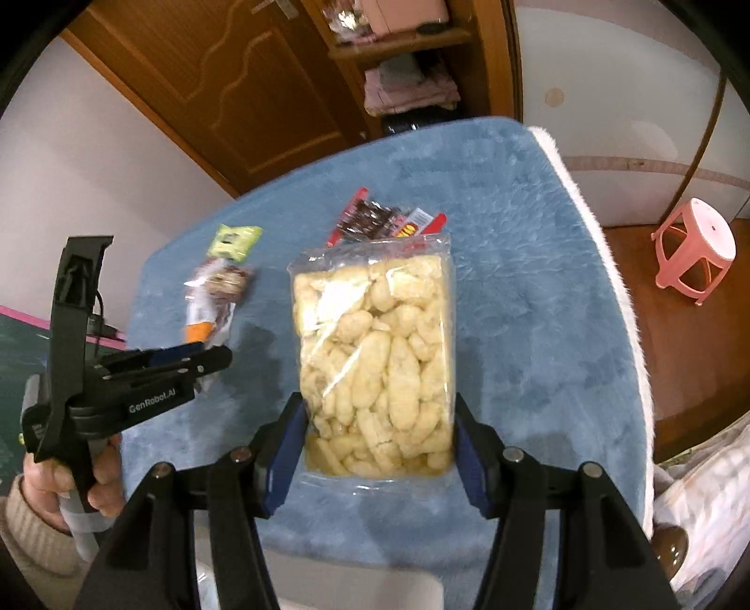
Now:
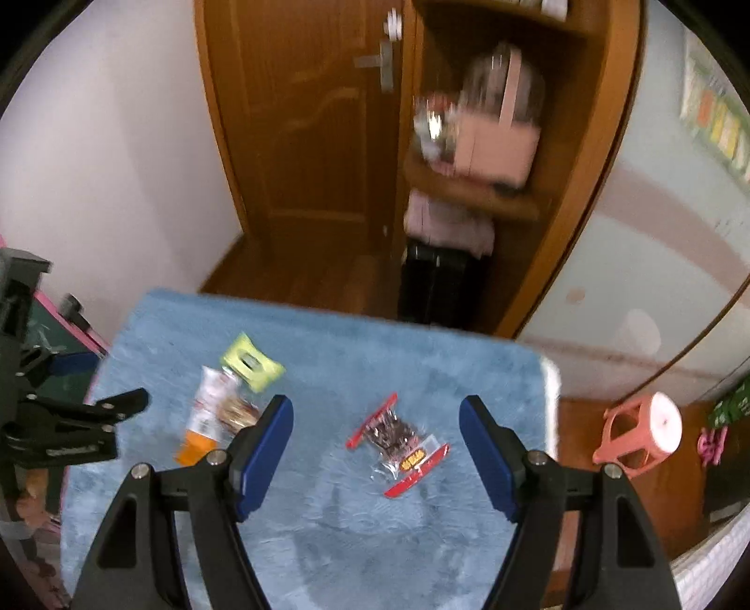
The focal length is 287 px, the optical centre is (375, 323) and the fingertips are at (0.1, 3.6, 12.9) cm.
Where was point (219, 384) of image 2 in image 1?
[205, 270]
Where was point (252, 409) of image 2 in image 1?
[235, 269]
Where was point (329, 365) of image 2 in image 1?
[299, 203]
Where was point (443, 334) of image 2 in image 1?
[404, 135]
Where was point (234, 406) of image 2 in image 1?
[218, 273]
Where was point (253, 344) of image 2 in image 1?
[230, 226]
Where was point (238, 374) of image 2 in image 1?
[221, 253]
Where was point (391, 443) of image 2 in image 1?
[372, 228]
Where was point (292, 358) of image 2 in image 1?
[266, 216]
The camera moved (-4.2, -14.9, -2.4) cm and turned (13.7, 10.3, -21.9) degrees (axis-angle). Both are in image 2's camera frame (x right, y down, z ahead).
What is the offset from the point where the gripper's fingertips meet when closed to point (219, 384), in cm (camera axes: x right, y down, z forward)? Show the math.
Same point in image 1: (205, 270)
Lens distortion: too large to triangulate
Depth: about 30.2 cm
Right of the camera: about -18.7 cm
Down from the camera: about 7.2 cm
From the fingertips = (right, down, depth) - fingertips = (-18.7, 7.2, 30.2) - (0.1, 3.6, 12.9) = (-18.8, 3.6, 17.3) cm
Between the fingers? no
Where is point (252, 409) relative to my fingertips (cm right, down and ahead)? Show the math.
Same point in image 1: (235, 269)
Lens distortion: too large to triangulate
Depth: about 28.4 cm
Right of the camera: about -13.4 cm
Down from the camera: about 9.5 cm
From the fingertips = (right, down, depth) - fingertips = (-13.4, 9.5, 28.4) - (0.1, 3.6, 12.9) = (-13.5, 5.9, 15.5) cm
Between the fingers? no
